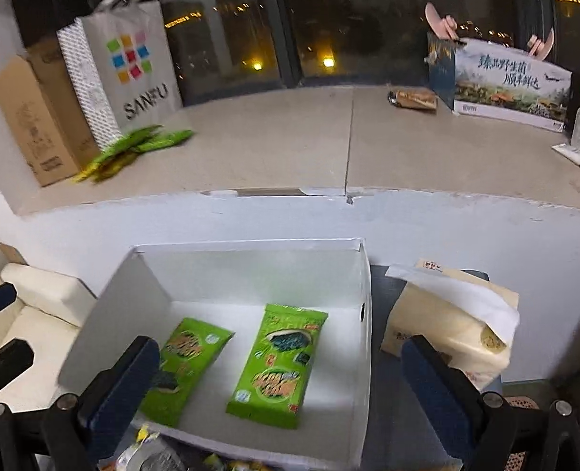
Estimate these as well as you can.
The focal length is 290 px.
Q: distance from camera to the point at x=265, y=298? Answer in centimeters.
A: Approximately 36.0 centimeters
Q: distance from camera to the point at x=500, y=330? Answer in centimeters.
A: Approximately 18.0 centimeters
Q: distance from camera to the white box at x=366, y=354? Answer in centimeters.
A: Approximately 19.3 centimeters
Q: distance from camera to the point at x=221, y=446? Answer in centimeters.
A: Approximately 15.3 centimeters
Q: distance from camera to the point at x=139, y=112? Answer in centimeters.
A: Approximately 68.3 centimeters
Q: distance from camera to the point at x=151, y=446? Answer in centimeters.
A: Approximately 19.0 centimeters
